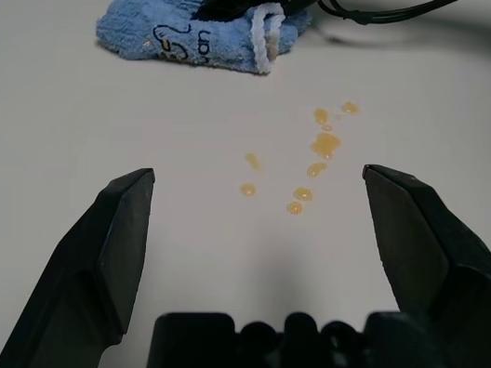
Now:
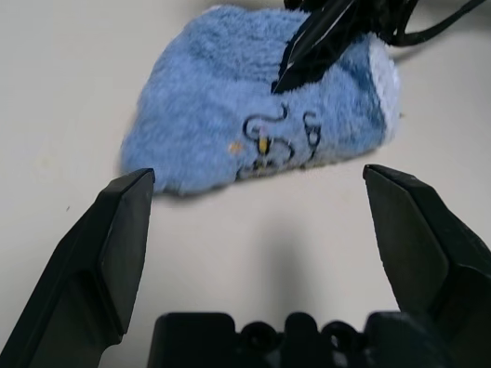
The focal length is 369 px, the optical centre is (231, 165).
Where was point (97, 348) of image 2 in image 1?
on the gripper
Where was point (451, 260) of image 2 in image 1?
on the gripper
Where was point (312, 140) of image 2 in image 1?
moved
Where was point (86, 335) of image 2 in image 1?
on the gripper
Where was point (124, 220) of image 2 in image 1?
on the gripper
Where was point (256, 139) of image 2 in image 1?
moved
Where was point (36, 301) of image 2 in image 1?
on the gripper
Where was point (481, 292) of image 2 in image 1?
on the gripper
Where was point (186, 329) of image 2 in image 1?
on the gripper
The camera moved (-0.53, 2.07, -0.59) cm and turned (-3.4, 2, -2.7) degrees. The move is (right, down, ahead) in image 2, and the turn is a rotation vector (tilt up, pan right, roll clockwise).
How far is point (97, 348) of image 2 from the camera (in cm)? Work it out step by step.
Match in image 1: it moves with the camera, so can't triangulate
Depth by eye ≈ 8.2 cm
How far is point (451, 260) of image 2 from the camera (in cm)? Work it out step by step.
Match in image 1: it moves with the camera, so can't triangulate
Depth by eye ≈ 7.5 cm
